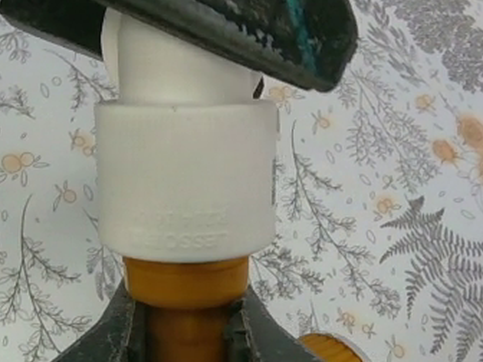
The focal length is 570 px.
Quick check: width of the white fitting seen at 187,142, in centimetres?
Approx. 3.5 centimetres
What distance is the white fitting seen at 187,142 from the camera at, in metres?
Approx. 0.100 metres
